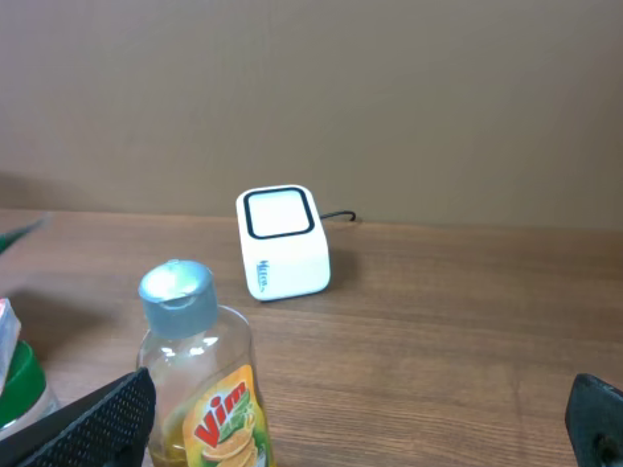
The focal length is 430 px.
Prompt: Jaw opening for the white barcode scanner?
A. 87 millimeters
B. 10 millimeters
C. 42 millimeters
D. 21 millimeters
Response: A

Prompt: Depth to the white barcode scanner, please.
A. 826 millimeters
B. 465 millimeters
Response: B

